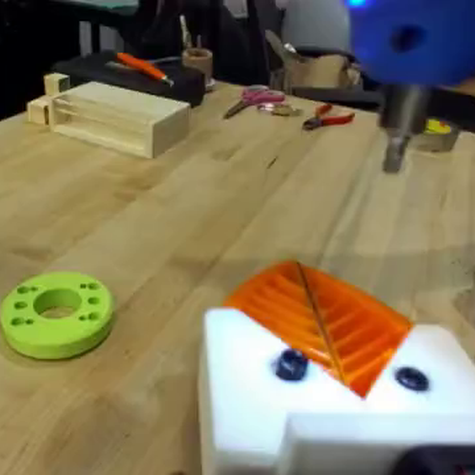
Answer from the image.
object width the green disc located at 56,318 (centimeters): 8.5
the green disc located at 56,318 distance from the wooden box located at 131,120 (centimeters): 36.7
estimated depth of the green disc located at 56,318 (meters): 0.394
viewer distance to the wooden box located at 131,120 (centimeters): 67.5
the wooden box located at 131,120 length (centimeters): 21.3
